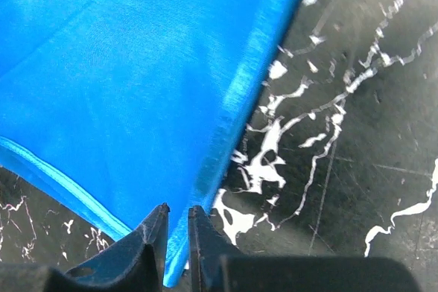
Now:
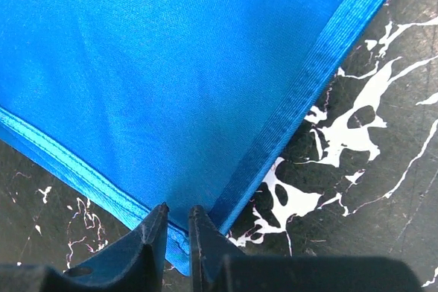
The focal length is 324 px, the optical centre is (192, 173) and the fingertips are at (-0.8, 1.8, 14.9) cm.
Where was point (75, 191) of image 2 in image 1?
[89, 223]
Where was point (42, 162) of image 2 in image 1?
[65, 201]
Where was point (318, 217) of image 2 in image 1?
[255, 232]
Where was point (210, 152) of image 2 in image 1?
[173, 183]
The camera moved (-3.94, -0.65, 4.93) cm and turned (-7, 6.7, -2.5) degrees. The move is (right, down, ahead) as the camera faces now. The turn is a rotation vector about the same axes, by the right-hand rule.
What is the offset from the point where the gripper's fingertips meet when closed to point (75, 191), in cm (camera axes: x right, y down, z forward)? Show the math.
Same point in image 1: (89, 223)
Lens distortion: small
With the camera's turn undone = (89, 223) rotated by (7, -6.7, 2.5) degrees = (45, 179)
Parallax in x = 45 - 75 = -30 px
Pixels from centre = 45 - 192 = -147 px
Depth = (focal length * move right - pixels from centre * move ahead) / parallax = (324 * (-3.94) - (-147) * 4.93) / (-30) = (-1276.56 - (-724.71)) / (-30) = -551.85 / (-30) = 18.4 cm
Right of the camera = (x - centre x) * depth / focal length = (75 - 192) * 18.4 / 324 = -6.6 cm
Down from the camera = (y - centre y) * depth / focal length = (191 - 173) * 18.4 / 324 = 1.0 cm
Offset = (right, down, depth) - fingertips = (-6.6, 1.0, 18.4) - (-0.8, 1.8, 14.9) = (-5.8, -0.8, 3.5) cm
Would the fingertips close on that exact spot? no
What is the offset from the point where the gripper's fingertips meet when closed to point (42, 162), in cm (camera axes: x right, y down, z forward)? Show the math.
Same point in image 1: (65, 201)
Lens distortion: small
With the camera's turn undone = (65, 201) rotated by (7, -6.7, 2.5) degrees = (19, 155)
Parallax in x = 19 - 42 = -23 px
Pixels from centre = 19 - 192 = -173 px
Depth = (focal length * move right - pixels from centre * move ahead) / parallax = (324 * (-3.94) - (-173) * 4.93) / (-23) = (-1276.56 - (-852.89)) / (-23) = -423.67 / (-23) = 18.4 cm
Right of the camera = (x - centre x) * depth / focal length = (42 - 192) * 18.4 / 324 = -8.5 cm
Down from the camera = (y - centre y) * depth / focal length = (162 - 173) * 18.4 / 324 = -0.6 cm
Offset = (right, down, depth) - fingertips = (-8.5, -0.6, 18.4) - (-0.8, 1.8, 14.9) = (-7.7, -2.4, 3.5) cm
Would the fingertips close on that exact spot? no
